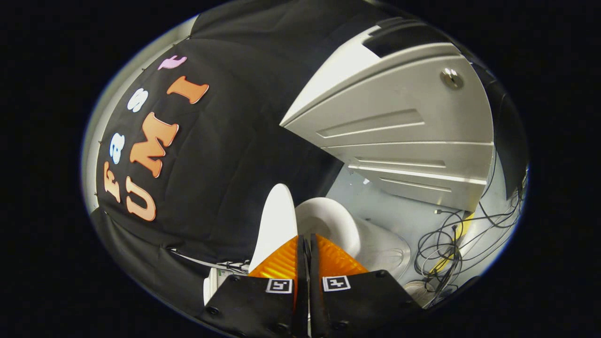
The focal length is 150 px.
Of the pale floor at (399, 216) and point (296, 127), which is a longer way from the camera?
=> The pale floor at (399, 216) is deeper.
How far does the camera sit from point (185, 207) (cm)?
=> 81.3 cm.
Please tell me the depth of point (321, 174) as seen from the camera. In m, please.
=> Close to 1.279 m.
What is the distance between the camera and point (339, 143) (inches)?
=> About 14.1 in from the camera.
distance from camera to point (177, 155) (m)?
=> The camera is 0.732 m from point (177, 155).
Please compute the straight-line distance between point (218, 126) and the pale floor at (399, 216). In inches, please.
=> It's about 46.3 in.
